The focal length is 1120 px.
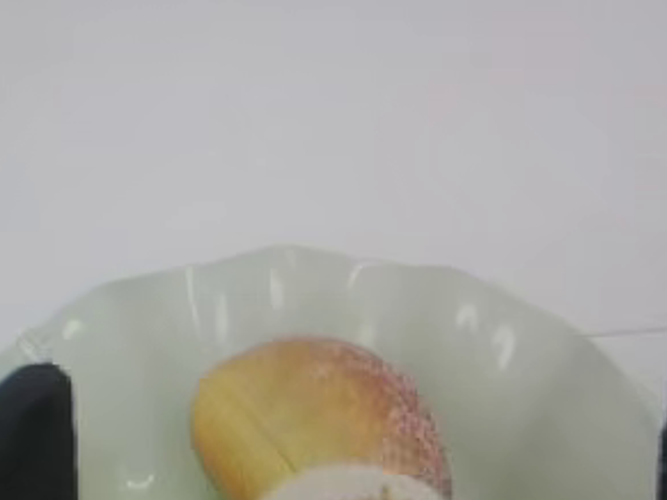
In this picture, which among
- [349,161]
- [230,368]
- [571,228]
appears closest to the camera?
[230,368]

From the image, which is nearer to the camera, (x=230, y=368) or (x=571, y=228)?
(x=230, y=368)

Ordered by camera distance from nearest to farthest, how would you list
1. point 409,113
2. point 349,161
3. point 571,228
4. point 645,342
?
point 645,342 < point 571,228 < point 349,161 < point 409,113

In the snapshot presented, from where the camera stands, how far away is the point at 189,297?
1.392 ft

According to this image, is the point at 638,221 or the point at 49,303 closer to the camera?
the point at 49,303

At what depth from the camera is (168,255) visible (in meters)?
0.540

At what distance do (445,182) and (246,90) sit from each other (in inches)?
6.69

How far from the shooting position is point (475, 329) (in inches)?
16.37

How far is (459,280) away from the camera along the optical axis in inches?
16.78

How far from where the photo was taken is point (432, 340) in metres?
0.423

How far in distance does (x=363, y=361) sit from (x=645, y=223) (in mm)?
257

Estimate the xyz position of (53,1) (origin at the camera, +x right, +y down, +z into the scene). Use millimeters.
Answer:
(-217, -192, 863)

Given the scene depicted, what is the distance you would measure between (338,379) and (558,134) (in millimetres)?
346

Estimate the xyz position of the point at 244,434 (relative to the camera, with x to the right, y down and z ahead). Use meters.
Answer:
(-0.028, 0.057, 0.359)

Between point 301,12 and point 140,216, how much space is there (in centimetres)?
31.5

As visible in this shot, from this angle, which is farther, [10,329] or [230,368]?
[10,329]

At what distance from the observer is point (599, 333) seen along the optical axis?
1.600ft

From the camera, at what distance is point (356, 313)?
432 millimetres

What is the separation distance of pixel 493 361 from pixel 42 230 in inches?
10.17

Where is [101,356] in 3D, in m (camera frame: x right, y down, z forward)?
(-0.080, 0.037, 0.399)

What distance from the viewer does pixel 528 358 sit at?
401mm

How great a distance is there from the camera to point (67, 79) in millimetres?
730

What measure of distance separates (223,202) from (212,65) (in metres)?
0.192
